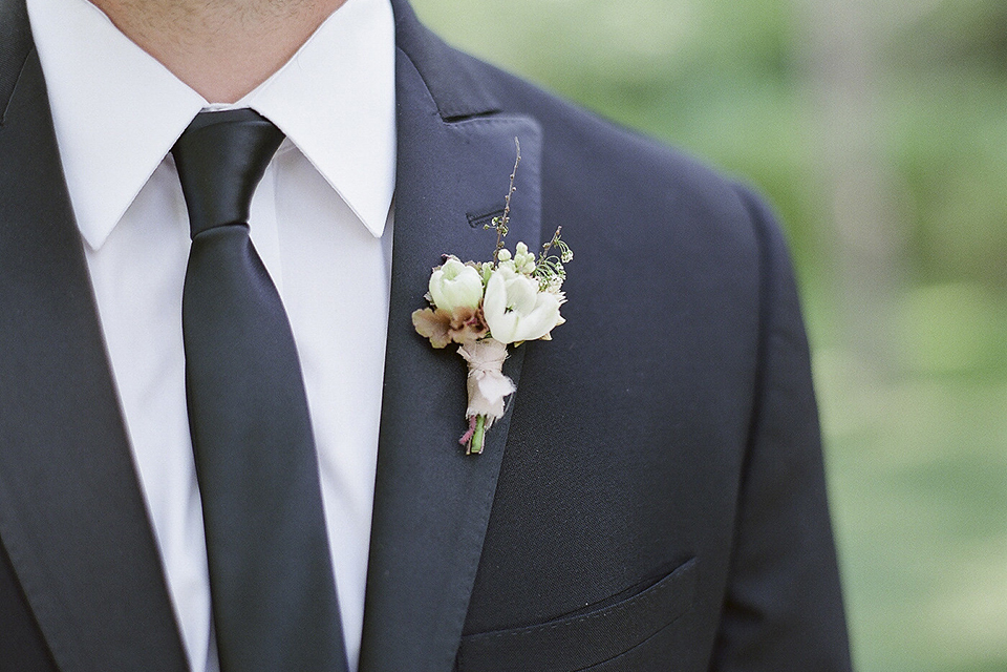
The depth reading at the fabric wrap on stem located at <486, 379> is 65.3 cm.
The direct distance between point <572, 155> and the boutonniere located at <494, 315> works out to 13.5 cm.
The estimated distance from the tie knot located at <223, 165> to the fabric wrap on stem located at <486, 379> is 14.0 cm.
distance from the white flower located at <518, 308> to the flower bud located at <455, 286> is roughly 2.9 cm
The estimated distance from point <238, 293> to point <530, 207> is 14.5 cm.
